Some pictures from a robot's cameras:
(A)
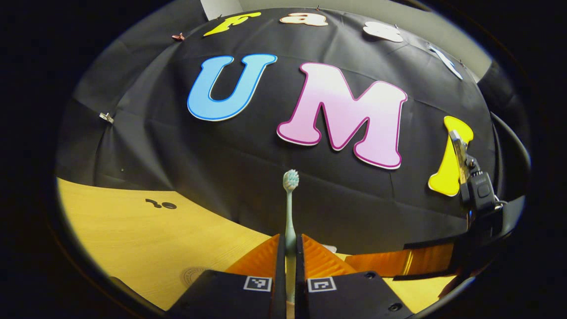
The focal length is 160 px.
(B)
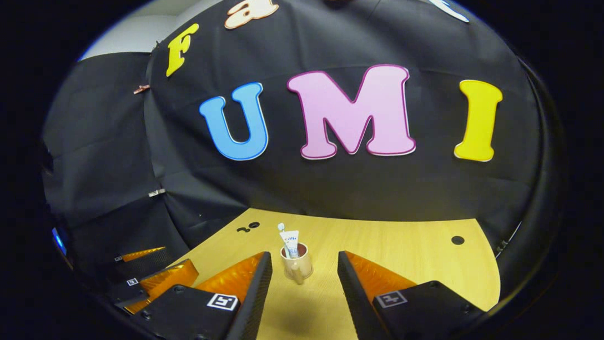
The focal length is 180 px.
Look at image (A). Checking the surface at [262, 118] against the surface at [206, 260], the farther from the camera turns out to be the surface at [262, 118].
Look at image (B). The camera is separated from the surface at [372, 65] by 16.0 inches.
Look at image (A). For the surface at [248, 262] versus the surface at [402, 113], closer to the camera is the surface at [248, 262].
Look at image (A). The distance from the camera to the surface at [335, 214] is 16.0 inches.
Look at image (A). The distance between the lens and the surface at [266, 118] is 17.3 inches.
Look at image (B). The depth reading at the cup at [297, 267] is 15.5 inches.
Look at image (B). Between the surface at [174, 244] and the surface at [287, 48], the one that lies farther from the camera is the surface at [174, 244].
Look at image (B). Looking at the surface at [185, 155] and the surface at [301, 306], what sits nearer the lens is the surface at [301, 306].
